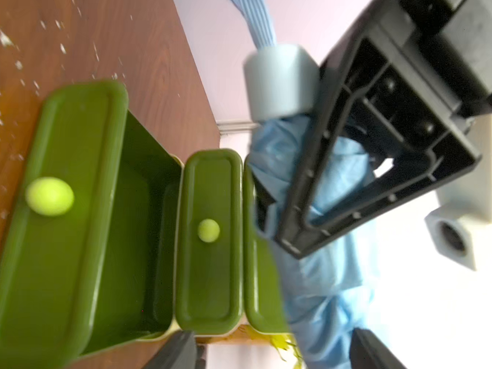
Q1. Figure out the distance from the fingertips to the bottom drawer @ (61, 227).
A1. approx. 16.4 cm

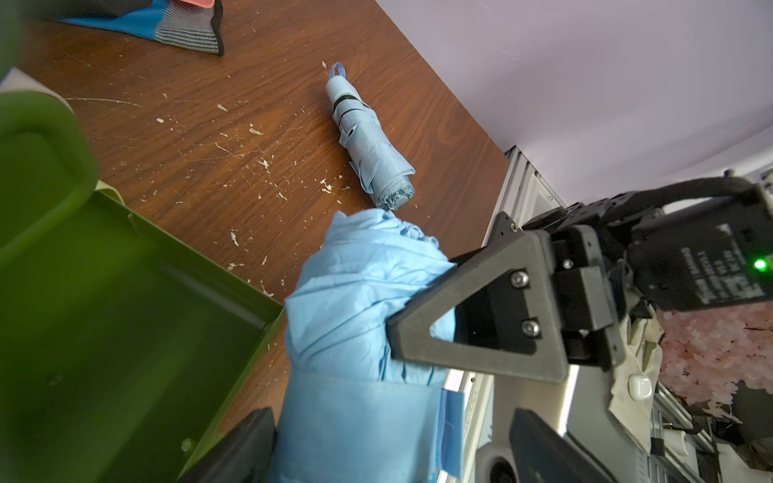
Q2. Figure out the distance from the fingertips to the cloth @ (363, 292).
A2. approx. 4.1 cm

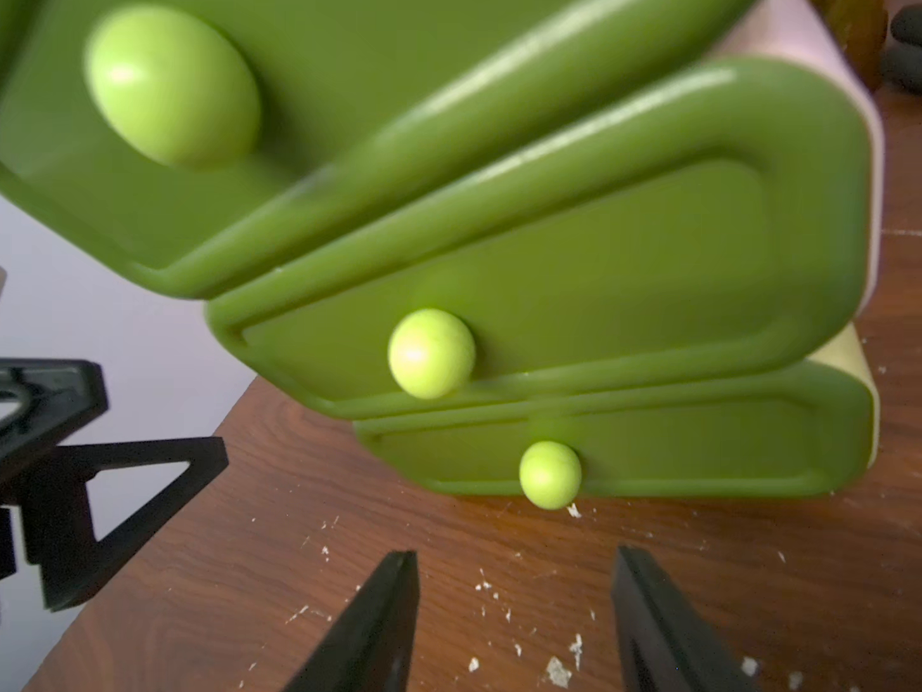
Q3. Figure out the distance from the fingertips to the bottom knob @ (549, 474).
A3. approx. 6.3 cm

